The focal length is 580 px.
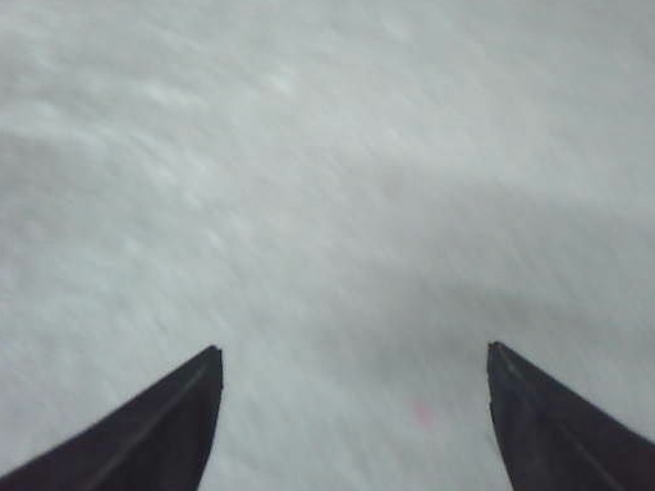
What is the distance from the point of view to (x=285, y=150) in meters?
0.380

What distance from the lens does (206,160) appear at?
0.385m

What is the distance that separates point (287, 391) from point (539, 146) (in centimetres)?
21.2

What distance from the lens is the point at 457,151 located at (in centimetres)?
36.1

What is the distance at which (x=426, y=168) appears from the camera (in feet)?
1.180

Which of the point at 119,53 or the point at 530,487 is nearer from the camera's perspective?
the point at 530,487

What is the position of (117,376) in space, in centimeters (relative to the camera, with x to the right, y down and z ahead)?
(-11.8, 7.3, 33.4)

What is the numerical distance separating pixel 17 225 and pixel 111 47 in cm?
15.0

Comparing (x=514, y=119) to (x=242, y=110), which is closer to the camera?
(x=514, y=119)

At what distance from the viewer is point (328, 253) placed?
0.346 m

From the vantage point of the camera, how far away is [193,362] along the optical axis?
0.387ft

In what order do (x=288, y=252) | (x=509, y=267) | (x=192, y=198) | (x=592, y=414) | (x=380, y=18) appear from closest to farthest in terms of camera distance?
(x=592, y=414), (x=509, y=267), (x=288, y=252), (x=192, y=198), (x=380, y=18)

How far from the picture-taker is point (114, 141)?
0.402 meters

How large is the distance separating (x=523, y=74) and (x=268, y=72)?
6.91 inches

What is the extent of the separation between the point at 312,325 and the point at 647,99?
254 mm

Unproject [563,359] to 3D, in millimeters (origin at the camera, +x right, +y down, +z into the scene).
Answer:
(124, 60, 303)

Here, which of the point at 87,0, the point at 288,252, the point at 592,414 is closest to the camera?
the point at 592,414

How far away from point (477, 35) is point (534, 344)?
0.218m

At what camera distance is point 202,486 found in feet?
1.000

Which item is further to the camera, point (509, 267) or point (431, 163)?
point (431, 163)

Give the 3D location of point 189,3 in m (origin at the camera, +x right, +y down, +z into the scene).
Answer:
(-0.106, -0.187, 0.446)

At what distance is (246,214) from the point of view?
0.365 metres

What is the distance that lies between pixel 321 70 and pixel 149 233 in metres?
0.161
